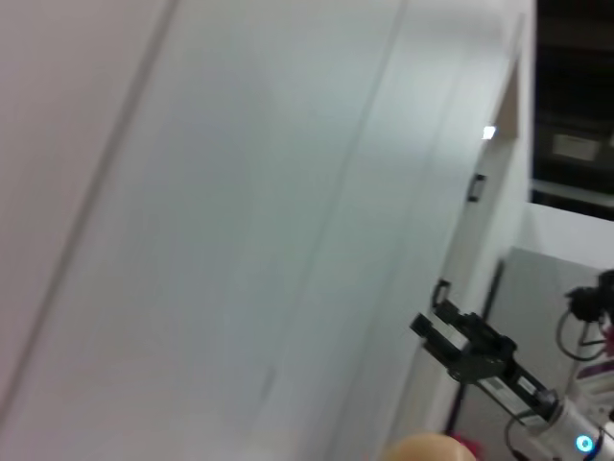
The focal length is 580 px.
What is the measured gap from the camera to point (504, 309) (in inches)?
63.36

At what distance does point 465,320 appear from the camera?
65.2 centimetres

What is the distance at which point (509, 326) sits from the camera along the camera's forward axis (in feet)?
5.219
